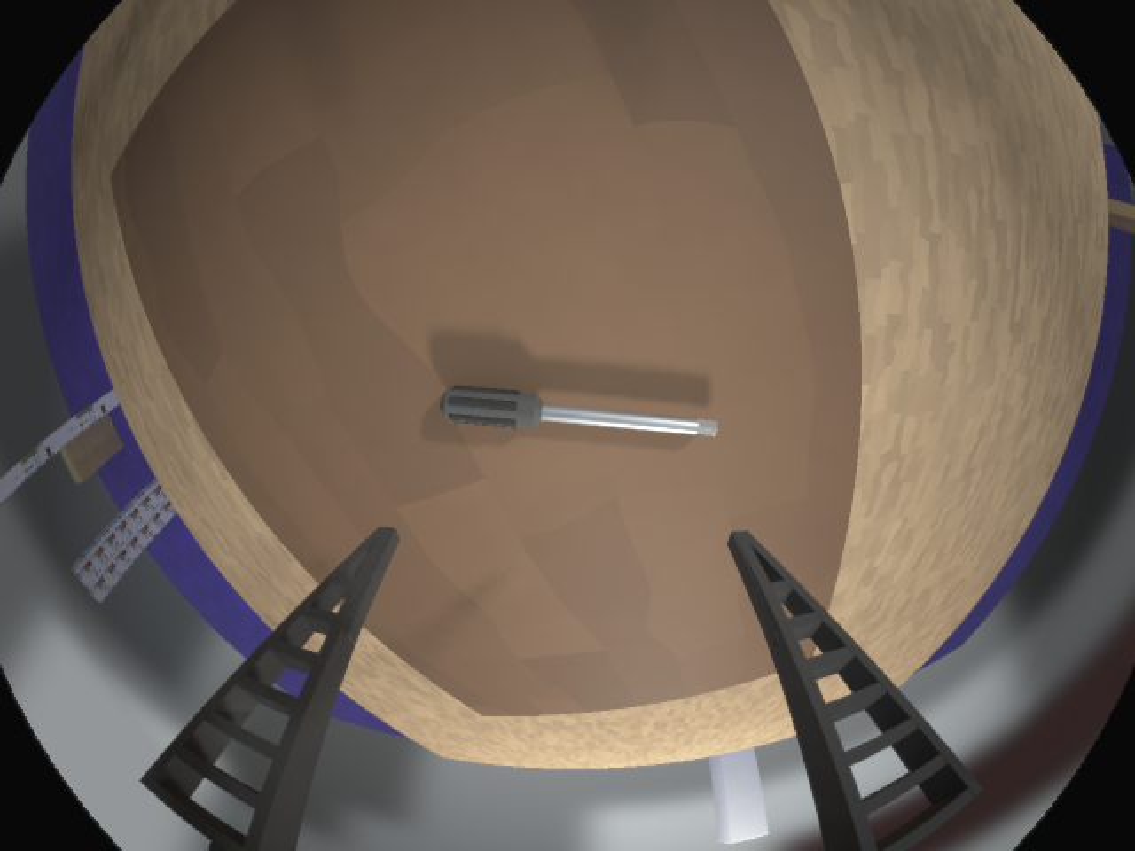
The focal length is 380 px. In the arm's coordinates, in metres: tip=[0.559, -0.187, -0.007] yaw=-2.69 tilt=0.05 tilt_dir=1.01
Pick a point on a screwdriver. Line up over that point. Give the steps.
Screwdriver: at (532, 412)
Going straight down, the gripper lands at: (571, 419)
Offset right in the picture ≈ -0.015 m
Offset up in the picture ≈ 0.011 m
Picture right, in the arm's axes = (cos(yaw), sin(yaw)) = (cos(-2.69), sin(-2.69)) = (-0.900, -0.436)
Picture up, in the arm's axes = (-sin(yaw), cos(yaw)) = (0.436, -0.900)
Move = offset right × picture right + offset up × picture up = -0.015 × (-0.900, -0.436) + 0.011 × (0.436, -0.900) = (0.018, -0.003) m
New position = tip + move = (0.559, -0.187) + (0.018, -0.003) = (0.577, -0.190) m
Length of the move = √(0.018² + (-0.003)²) = 0.018 m
Already lined up (within 0.02 m)? 0.018 < 0.02, so yes
